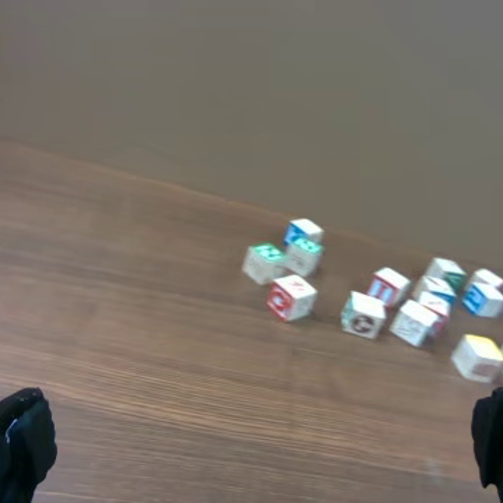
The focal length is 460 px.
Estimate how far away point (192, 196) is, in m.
0.593
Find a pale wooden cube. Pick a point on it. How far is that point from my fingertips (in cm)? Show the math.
Where the fingertips would meet: at (265, 412), depth ~ 9.5 cm
Pale wooden cube: at (292, 294), depth ~ 41.2 cm
Forward = object depth - fingertip depth = 41.2 - 9.5 = 31.7 cm
Right of the fingertips ~ 2.2 cm
Down from the fingertips ~ 0.4 cm
Distance = sqrt(forward**2 + right**2 + down**2) = sqrt(31.7**2 + 2.2**2 + 0.4**2) = 31.8 cm
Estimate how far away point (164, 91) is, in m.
0.556
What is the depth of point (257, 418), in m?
0.316
